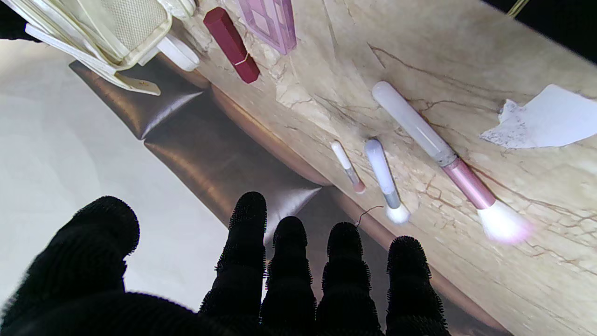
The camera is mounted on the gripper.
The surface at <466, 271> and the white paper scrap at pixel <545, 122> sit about 12.6 inches from each other.
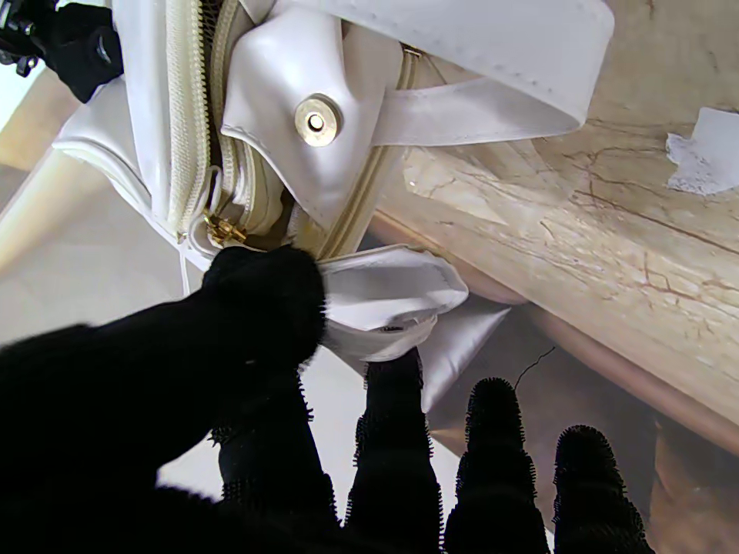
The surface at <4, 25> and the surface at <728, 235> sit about 17.5 inches from each other.
